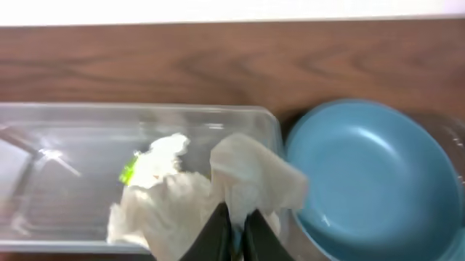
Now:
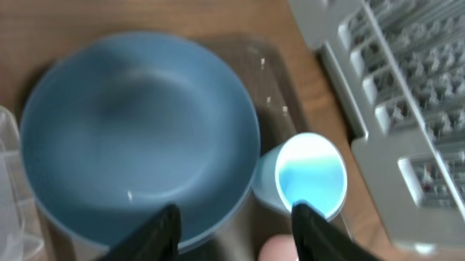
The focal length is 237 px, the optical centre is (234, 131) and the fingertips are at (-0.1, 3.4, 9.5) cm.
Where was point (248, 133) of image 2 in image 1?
[445, 202]
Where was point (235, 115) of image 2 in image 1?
[433, 182]
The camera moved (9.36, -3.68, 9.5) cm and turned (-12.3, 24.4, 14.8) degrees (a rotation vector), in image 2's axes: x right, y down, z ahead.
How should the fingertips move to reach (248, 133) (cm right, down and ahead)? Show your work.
Match in image 1: (445, 202)
Lens distortion: small
Without the rotation = (445, 202) rotated by (12.3, -24.4, -14.8) degrees = (309, 108)
Shift in x = 309 − 248 = 61 px
Pixels from centre = 309 − 234 = 75 px
Depth = (focal length × move right − pixels from centre × move ahead) / shift = (237 × 9.36 − 75 × 9.5) / 61 = (2218.32 − 712.5) / 61 = 1505.82 / 61 = 24.7 cm
Right of the camera = (x − centre x) × depth / focal length = (248 − 234) × 24.7 / 237 = 1.5 cm
Down from the camera = (y − centre y) × depth / focal length = (133 − 131) × 24.7 / 237 = 0.2 cm
From the fingertips = (right, down, depth) − fingertips = (1.5, 0.2, 24.7) − (-0.1, 3.4, 9.5) = (1.6, -3.2, 15.2) cm
Would the fingertips close on that exact spot? no
